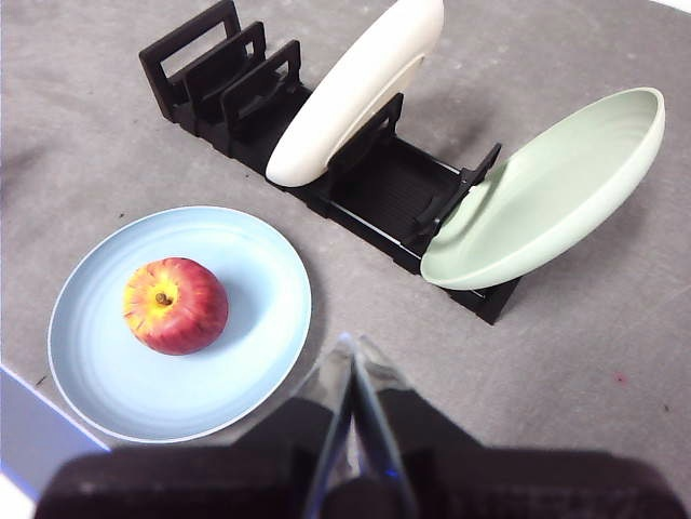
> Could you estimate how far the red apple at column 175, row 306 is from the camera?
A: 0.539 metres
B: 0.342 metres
B
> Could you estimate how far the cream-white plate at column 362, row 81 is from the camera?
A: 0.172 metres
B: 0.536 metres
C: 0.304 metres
C
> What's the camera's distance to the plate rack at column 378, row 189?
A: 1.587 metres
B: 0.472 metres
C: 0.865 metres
B
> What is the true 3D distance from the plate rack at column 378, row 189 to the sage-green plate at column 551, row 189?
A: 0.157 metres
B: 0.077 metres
A
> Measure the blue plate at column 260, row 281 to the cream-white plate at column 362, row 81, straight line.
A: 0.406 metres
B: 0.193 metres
B
